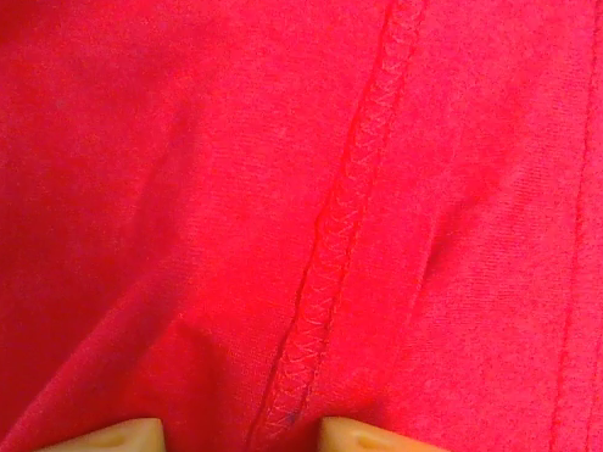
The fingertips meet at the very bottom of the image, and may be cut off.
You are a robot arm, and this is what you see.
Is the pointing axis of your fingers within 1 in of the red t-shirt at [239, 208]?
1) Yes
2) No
2
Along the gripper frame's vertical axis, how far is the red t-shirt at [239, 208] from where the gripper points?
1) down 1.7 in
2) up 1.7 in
2
